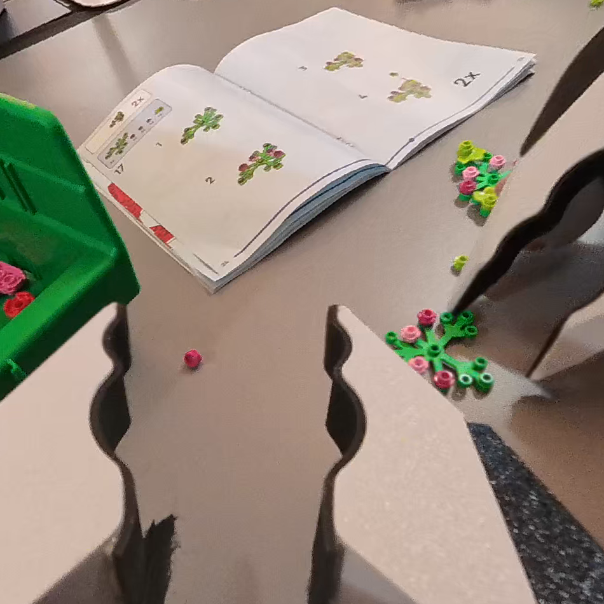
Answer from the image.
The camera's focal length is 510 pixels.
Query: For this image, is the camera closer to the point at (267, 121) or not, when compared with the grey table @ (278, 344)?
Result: No
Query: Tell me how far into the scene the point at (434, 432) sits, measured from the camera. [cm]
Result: Close to 9 cm.
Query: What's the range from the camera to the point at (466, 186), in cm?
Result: Looks like 28 cm.
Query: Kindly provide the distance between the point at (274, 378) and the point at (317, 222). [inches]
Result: ~4 in
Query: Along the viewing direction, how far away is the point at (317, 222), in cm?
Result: Depth: 28 cm.
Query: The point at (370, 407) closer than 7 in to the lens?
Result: Yes
